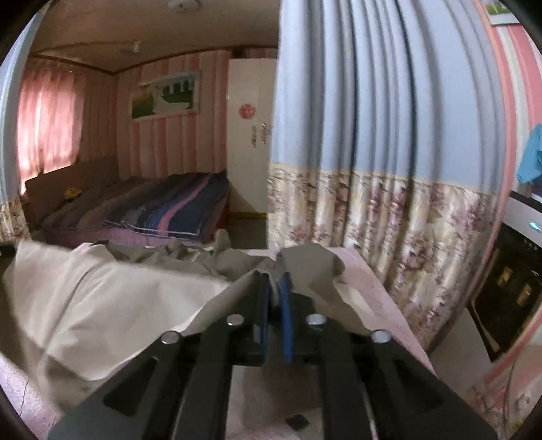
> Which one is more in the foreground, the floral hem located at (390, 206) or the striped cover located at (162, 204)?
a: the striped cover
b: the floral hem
b
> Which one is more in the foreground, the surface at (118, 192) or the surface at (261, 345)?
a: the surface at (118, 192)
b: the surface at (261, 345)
b
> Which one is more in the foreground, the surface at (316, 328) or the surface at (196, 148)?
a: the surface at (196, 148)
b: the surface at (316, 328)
b
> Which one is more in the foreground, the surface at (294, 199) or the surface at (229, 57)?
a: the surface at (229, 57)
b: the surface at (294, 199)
b
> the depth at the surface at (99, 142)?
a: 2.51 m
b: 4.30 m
a
